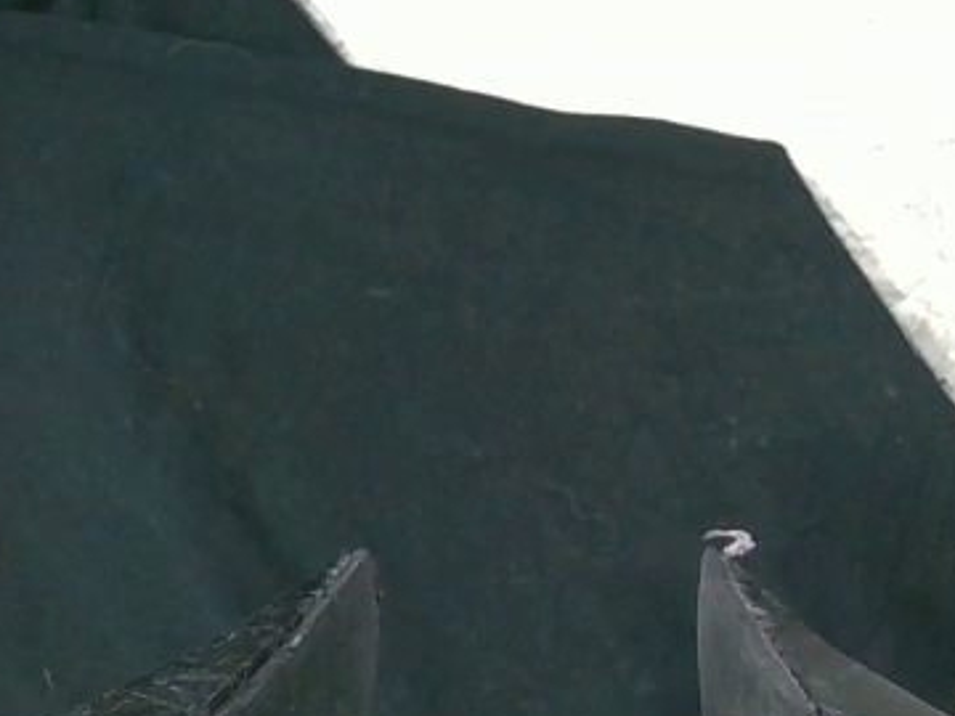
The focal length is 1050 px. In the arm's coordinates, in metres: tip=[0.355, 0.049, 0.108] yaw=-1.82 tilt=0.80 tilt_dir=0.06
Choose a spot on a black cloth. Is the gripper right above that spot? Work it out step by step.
Black cloth: at (115, 311)
Where the gripper would land: (678, 480)
Gap right in the image ≈ -0.154 m
Gap up in the image ≈ 0.039 m
Image right, in the arm's axes = (cos(yaw), sin(yaw)) = (cos(-1.82), sin(-1.82)) = (-0.247, -0.969)
Image up, in the arm's axes = (-sin(yaw), cos(yaw)) = (0.969, -0.247)
Move = gap right · image right + gap up · image up = -0.154 · (-0.247, -0.969) + 0.039 · (0.969, -0.247) = (0.076, 0.140) m
New position = tip + move = (0.355, 0.049) + (0.076, 0.140) = (0.431, 0.189) m
Distance to move = √(0.076² + 0.140²) = 0.159 m
Lined up (within 0.02 m)? 0.159 ≥ 0.02, so no
